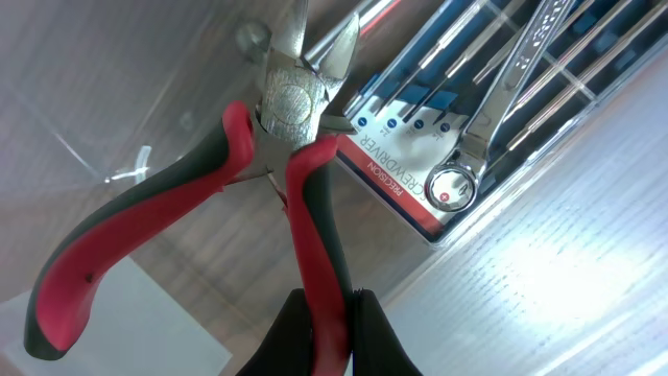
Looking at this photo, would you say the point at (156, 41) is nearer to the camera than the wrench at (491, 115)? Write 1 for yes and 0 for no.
0
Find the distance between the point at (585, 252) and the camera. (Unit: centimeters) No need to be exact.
Approximately 16 cm.
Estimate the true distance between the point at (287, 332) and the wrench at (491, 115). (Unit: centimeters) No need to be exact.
Approximately 12 cm.
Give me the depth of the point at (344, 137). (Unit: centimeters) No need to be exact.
Approximately 15 cm.
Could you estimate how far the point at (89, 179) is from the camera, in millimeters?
Approximately 198 mm.
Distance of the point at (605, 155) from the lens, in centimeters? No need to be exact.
Approximately 15 cm.
